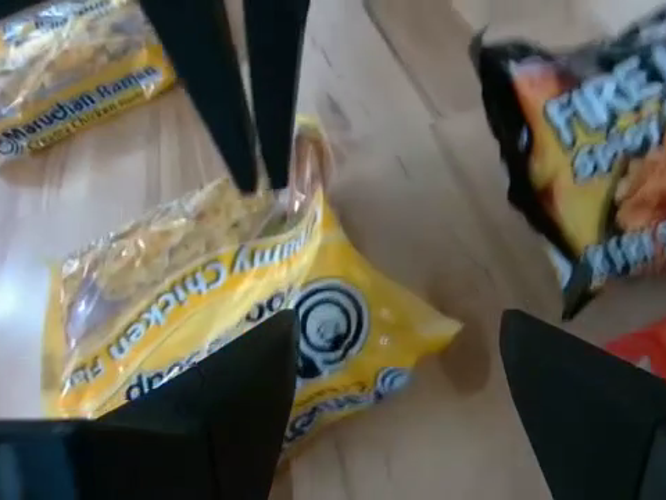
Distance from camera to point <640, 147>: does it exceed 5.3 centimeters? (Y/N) Y
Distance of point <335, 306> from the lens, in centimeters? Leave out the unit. 11.8
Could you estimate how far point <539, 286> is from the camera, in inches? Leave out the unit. 5.9
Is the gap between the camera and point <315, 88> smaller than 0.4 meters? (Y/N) Y
